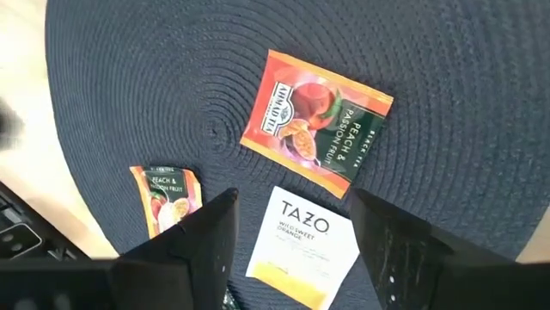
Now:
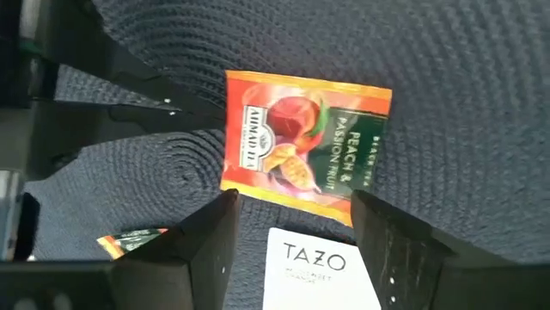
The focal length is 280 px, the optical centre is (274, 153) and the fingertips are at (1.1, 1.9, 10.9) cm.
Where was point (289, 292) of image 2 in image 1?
[278, 243]
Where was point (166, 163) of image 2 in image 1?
[202, 115]
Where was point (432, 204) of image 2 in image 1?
[408, 193]
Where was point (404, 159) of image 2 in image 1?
[394, 152]
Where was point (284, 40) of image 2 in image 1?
[321, 36]
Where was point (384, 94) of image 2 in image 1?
[387, 99]
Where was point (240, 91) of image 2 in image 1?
[275, 69]
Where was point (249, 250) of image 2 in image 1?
[253, 202]
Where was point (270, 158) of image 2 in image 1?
[286, 128]
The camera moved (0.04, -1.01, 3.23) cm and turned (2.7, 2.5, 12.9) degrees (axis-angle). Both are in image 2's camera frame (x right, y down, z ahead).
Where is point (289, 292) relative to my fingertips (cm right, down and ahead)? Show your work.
Same point in image 1: (278, 243)
Lens distortion: small
Corrected for the turn = (278, 243) rotated by (-2.7, -2.5, -12.9) degrees = (288, 256)
Disparity in y = 256 - 292 = -36 px
Pixels from centre = 256 - 153 = 103 px
Depth = (focal length · move down - pixels from centre · move ahead) / disparity = (280 · (-1.01) - 103 · 3.23) / (-36) = (-282.8 - 332.69) / (-36) = -615.49 / (-36) = 17.1 cm
Right of the camera = (x - centre x) · depth / focal length = (289 - 274) · 17.1 / 280 = 0.9 cm
Down from the camera = (y - centre y) · depth / focal length = (292 - 153) · 17.1 / 280 = 8.5 cm
From the fingertips = (right, down, depth) - fingertips = (0.9, 8.5, 17.1) - (1.1, 1.9, 10.9) = (-0.2, 6.6, 6.2) cm
Is that point where the fingertips would close? no
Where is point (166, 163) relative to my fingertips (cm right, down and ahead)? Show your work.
Same point in image 1: (202, 115)
Lens distortion: small
Corrected for the turn = (202, 115) rotated by (-2.7, -2.5, -12.9) degrees = (184, 146)
Disparity in x = 184 - 166 = 18 px
Pixels from centre = 184 - 274 = -90 px
Depth = (focal length · move right - pixels from centre · move ahead) / disparity = (280 · 0.04 - (-90) · 3.23) / 18 = (11.2 - (-290.7)) / 18 = 301.9 / 18 = 16.8 cm
Right of the camera = (x - centre x) · depth / focal length = (166 - 274) · 16.8 / 280 = -6.5 cm
Down from the camera = (y - centre y) · depth / focal length = (163 - 153) · 16.8 / 280 = 0.6 cm
From the fingertips = (right, down, depth) - fingertips = (-6.5, 0.6, 16.8) - (1.1, 1.9, 10.9) = (-7.6, -1.3, 5.9) cm
Is that point where the fingertips would close? no
